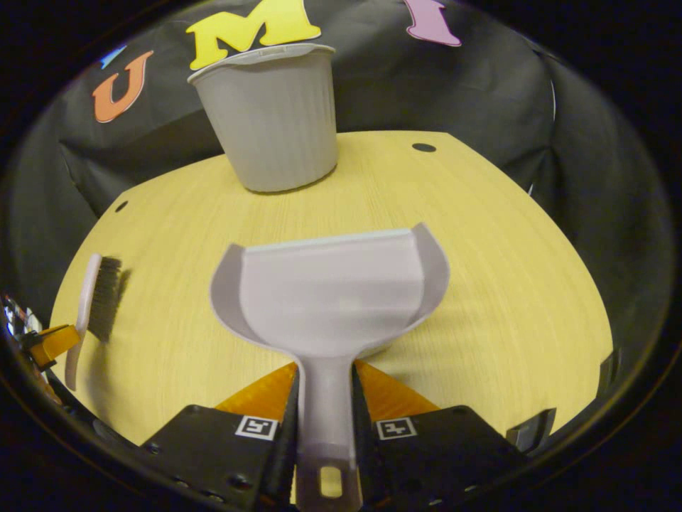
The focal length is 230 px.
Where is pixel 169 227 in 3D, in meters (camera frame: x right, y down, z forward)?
(-0.298, -0.060, 0.313)

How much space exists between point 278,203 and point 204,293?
0.578ft

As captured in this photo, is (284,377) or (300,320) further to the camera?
(300,320)

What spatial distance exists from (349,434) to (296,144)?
323mm

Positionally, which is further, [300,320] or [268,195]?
[268,195]

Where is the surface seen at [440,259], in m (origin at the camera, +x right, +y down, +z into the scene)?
(0.080, 0.003, 0.172)

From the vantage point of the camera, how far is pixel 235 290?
7.53 inches

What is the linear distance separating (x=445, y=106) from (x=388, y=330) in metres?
0.625

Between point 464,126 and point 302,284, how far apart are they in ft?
2.116

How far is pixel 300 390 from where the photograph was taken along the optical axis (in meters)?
0.100

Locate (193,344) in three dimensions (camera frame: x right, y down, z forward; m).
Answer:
(-0.150, 0.102, 0.181)

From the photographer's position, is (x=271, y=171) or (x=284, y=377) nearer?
(x=284, y=377)

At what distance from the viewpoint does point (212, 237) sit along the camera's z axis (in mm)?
281

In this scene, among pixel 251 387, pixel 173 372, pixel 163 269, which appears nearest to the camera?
pixel 251 387

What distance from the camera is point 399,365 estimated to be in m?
0.163

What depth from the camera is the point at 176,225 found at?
1.029 feet

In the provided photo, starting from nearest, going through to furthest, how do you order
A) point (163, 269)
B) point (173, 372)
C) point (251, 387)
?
point (251, 387), point (173, 372), point (163, 269)

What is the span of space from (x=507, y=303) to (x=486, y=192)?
221mm

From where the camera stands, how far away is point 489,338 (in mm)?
166

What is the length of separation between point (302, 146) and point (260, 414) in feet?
1.019

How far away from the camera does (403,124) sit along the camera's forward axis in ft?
1.590

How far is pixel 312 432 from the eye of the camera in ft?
0.260

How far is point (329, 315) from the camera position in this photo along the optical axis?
17.9 centimetres
